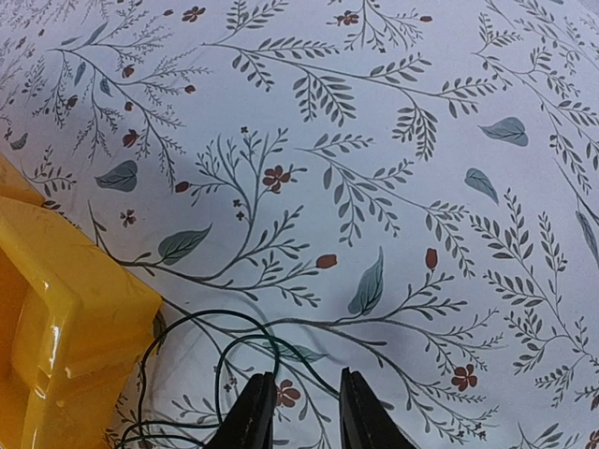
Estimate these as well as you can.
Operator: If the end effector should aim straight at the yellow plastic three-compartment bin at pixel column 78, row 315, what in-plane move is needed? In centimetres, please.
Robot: 7.0 cm left; 2.7 cm up
